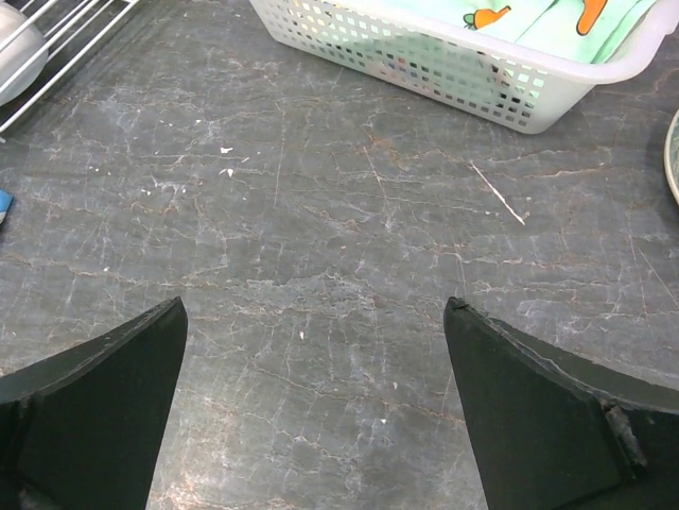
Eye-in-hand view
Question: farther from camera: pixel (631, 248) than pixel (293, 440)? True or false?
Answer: True

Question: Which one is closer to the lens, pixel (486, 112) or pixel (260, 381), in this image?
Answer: Pixel (260, 381)

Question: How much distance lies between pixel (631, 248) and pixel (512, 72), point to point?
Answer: 0.153 m

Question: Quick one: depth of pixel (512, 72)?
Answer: 0.314 m

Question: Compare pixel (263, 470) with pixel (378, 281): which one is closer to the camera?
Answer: Pixel (263, 470)

